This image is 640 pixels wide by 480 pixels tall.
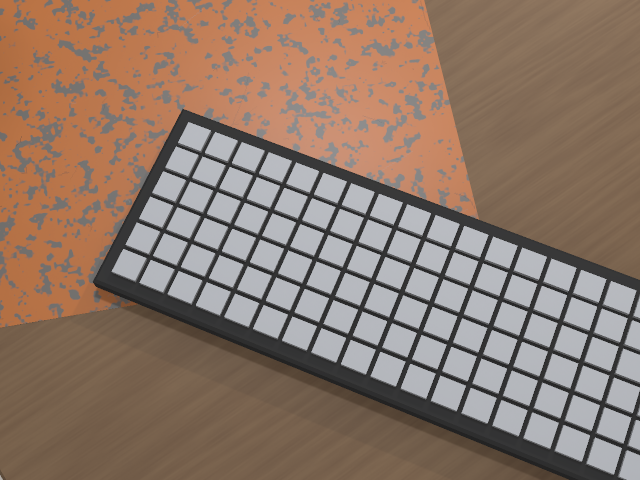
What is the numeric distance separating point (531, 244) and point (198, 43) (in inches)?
10.44

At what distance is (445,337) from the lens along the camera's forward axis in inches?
23.66

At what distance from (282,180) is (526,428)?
21.3cm

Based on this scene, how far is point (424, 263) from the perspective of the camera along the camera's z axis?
24.32 inches

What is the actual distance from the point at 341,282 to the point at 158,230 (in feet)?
0.393

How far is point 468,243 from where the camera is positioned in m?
0.622

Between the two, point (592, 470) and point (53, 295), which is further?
point (53, 295)

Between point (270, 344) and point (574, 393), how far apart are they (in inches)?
7.17

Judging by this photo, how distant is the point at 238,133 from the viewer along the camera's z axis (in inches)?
25.71

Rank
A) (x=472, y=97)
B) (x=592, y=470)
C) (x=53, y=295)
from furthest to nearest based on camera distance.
(x=472, y=97) > (x=53, y=295) > (x=592, y=470)

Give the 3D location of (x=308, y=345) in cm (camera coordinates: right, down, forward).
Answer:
(-0.7, 6.3, 60.0)

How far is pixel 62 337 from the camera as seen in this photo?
62.0 cm

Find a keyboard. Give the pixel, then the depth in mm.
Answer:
[388, 298], 610 mm

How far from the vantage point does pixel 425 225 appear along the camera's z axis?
0.627m

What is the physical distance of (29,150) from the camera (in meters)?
0.665

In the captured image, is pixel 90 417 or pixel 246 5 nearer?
pixel 90 417

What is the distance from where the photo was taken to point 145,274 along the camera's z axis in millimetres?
616

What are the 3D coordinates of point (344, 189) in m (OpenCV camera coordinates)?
(0.016, -0.032, 0.639)
